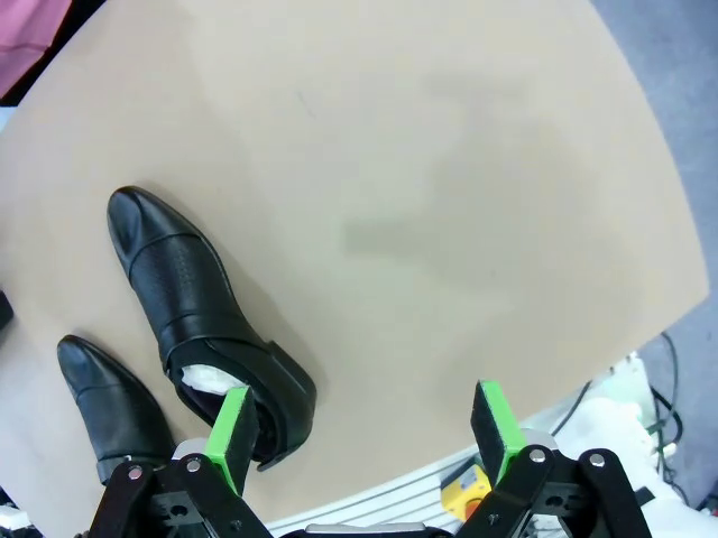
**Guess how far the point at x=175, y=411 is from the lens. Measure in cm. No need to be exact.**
40

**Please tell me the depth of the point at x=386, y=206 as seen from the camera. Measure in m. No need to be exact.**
0.33

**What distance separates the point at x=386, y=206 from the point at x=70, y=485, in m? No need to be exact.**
0.64

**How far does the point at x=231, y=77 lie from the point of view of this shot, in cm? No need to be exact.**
31

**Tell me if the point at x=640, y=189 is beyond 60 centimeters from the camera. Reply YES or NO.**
NO

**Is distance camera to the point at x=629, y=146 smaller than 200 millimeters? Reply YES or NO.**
NO

